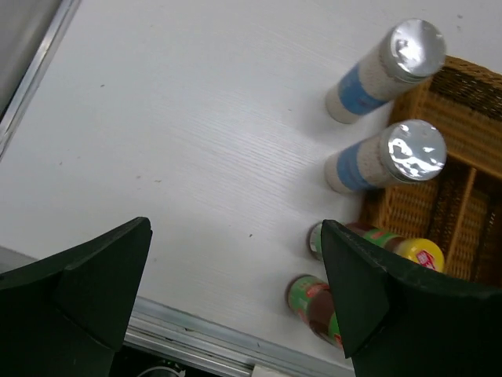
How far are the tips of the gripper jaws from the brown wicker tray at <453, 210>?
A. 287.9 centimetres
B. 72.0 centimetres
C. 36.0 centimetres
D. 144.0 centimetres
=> C.
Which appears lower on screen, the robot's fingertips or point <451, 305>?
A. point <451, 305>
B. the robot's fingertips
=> A.
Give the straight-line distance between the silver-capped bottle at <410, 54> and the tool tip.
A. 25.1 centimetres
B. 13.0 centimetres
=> A.
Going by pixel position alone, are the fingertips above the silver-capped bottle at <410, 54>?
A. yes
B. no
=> B.
